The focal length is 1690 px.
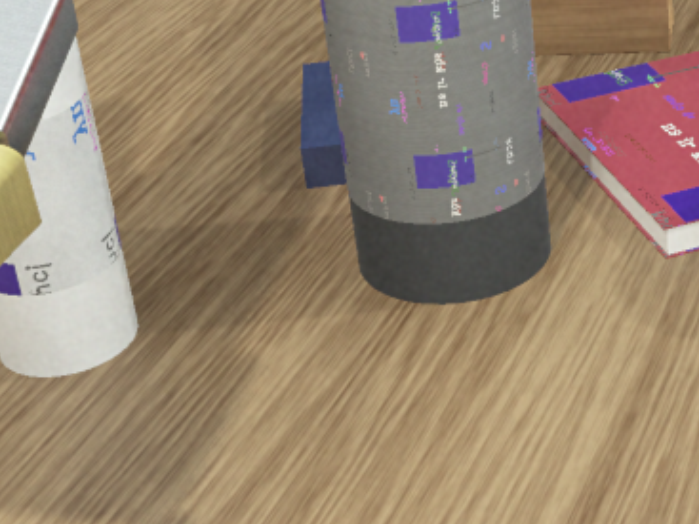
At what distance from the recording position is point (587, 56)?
93.9cm

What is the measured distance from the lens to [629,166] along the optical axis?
78.5 centimetres

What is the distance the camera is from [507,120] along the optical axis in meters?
0.698

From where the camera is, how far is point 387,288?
0.741 m

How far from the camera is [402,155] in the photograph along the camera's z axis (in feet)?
2.291

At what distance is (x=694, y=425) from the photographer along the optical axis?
633 millimetres

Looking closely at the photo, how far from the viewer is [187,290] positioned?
0.771m

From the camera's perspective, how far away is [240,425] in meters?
0.674
